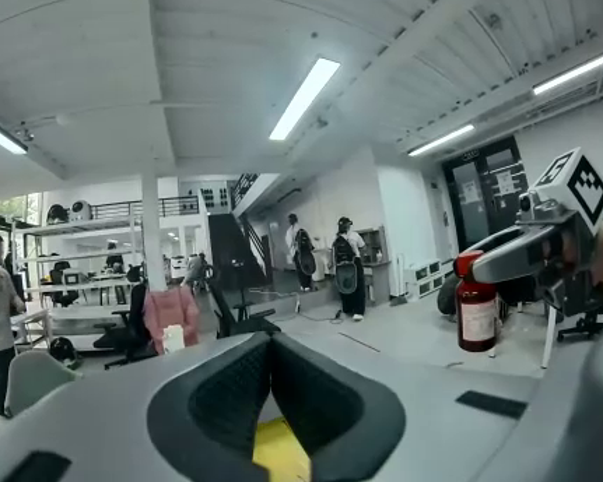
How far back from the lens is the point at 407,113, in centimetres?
About 270.3 centimetres from the camera.

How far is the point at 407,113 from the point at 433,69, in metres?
Looks like 0.930 metres.

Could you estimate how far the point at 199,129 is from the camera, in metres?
It's 2.296 metres away.

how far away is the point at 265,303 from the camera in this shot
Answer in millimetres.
Approximately 3473 millimetres.

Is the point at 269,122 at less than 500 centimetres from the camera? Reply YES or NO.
YES

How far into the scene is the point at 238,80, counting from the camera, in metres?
Its depth is about 1.659 metres.

